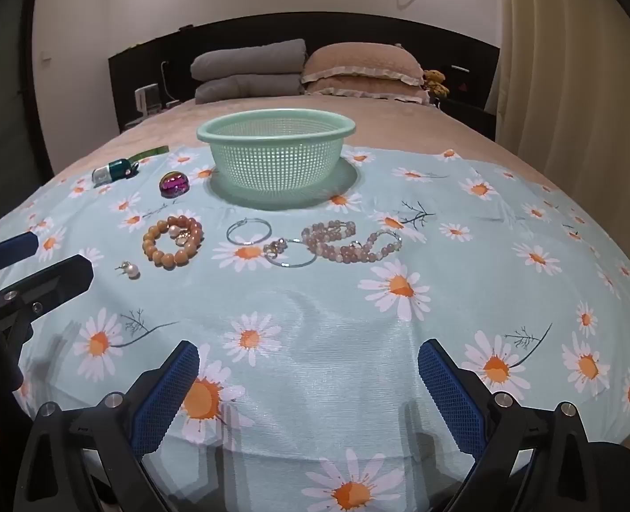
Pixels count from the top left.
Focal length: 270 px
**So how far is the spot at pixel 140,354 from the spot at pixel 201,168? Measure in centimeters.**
31.7 centimetres

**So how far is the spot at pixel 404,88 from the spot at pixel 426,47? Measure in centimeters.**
57.5 centimetres

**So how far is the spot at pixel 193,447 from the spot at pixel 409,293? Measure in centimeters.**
17.8 centimetres

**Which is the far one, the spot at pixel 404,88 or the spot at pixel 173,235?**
The spot at pixel 404,88

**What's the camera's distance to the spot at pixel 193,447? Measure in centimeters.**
11.4 centimetres

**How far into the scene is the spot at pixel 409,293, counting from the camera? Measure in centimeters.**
19.4 centimetres

